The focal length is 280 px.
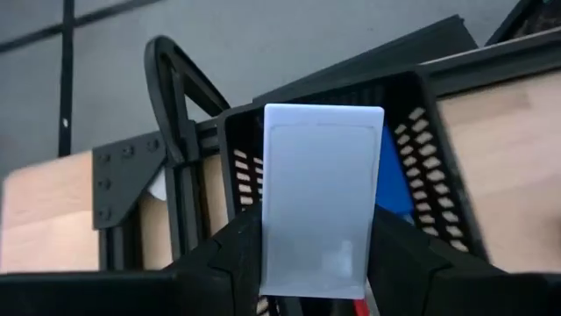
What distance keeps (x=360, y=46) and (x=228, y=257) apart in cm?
115.9

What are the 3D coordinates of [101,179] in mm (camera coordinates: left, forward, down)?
(126, 196, 13)

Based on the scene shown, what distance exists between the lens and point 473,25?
1.009 metres

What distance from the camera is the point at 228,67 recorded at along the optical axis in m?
1.185

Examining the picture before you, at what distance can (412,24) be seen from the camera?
3.477ft

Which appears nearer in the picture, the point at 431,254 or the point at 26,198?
the point at 431,254

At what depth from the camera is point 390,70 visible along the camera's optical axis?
14.2cm

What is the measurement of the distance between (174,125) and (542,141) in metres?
0.225

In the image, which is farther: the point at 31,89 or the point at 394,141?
the point at 31,89

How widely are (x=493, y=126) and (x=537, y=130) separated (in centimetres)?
2.4

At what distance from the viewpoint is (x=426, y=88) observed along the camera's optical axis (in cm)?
13.6

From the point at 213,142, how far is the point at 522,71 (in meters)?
0.196

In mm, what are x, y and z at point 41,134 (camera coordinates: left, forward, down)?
(1125, 1312, -122)

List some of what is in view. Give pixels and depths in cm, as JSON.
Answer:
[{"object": "black bin", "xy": [435, 150], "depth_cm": 13.2}, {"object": "pale block", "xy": [322, 197], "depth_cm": 8.6}]

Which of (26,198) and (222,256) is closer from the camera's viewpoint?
(222,256)

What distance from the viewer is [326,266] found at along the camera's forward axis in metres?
0.089

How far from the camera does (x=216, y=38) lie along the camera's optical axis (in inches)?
48.35

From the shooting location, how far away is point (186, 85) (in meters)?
0.212
